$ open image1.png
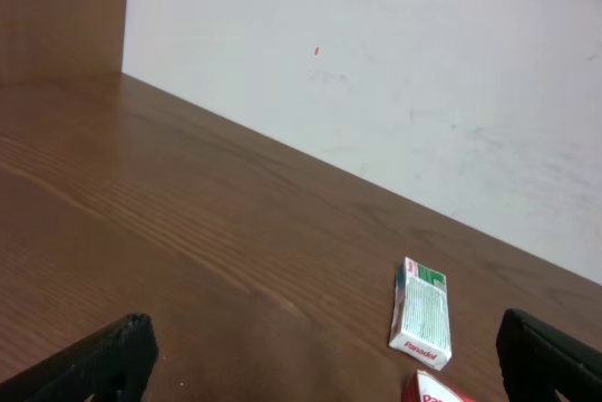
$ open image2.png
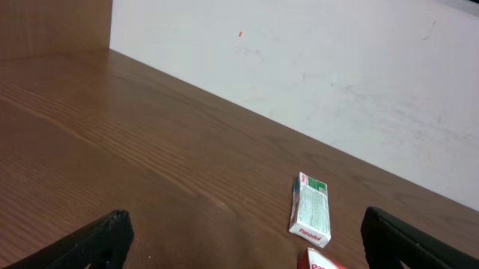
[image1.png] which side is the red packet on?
right
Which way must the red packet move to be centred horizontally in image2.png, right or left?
left
